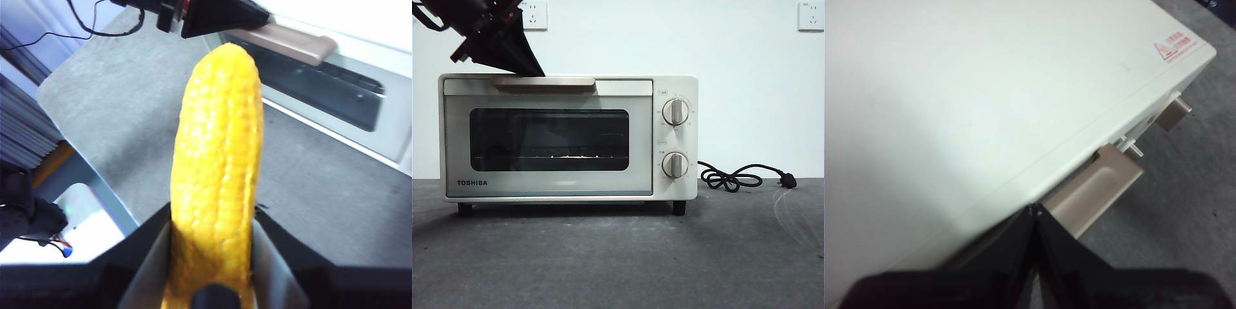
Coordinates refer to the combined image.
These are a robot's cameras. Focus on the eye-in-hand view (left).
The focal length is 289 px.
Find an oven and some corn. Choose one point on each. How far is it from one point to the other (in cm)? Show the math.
Oven: pixel (360, 83), depth ≈ 27.4 cm
Corn: pixel (219, 174), depth ≈ 10.0 cm
Gap across the image ≈ 15.6 cm
Depth gap = 27.4 - 10.0 = 17.4 cm
Straight-line distance = √(gap across the image² + depth gap²) = √(15.6² + 17.4²) = 23.4 cm
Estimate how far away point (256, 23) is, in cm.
28.3
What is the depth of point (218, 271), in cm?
10.1
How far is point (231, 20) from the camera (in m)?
0.279
